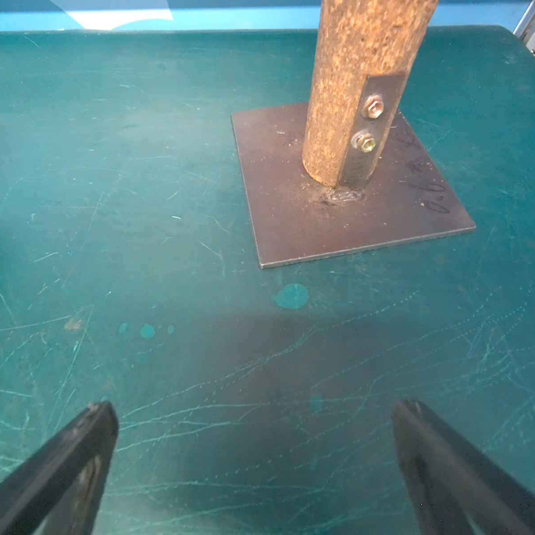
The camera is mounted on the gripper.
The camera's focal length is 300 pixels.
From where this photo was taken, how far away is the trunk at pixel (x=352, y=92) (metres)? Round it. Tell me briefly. I'd estimate 0.16 m.
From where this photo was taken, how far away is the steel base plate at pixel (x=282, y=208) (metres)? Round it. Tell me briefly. I'd estimate 0.22 m.
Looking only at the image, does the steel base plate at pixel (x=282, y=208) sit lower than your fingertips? No.
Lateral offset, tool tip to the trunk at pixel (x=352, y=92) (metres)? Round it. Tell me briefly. About 0.06 m right, I think.
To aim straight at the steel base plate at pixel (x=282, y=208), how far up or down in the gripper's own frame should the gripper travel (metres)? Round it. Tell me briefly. Jog 0.02 m up.
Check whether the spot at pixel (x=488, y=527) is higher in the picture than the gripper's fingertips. No.
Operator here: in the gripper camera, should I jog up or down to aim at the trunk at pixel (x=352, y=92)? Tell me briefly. Head up to aim at the trunk at pixel (x=352, y=92).
